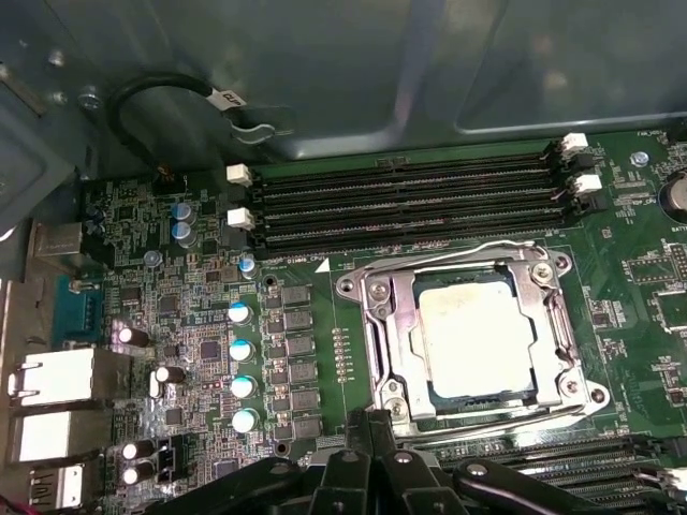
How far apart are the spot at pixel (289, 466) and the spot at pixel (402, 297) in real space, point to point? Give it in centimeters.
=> Best guess: 9.0 centimeters.
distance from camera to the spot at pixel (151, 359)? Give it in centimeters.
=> Approximately 17.3 centimeters.
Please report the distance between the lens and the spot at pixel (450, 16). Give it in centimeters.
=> It's 13.5 centimeters away.
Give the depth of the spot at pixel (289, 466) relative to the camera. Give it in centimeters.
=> Estimated at 10.0 centimeters.
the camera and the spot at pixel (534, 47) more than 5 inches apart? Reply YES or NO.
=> YES.
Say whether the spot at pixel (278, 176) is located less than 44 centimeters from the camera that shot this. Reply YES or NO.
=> YES.
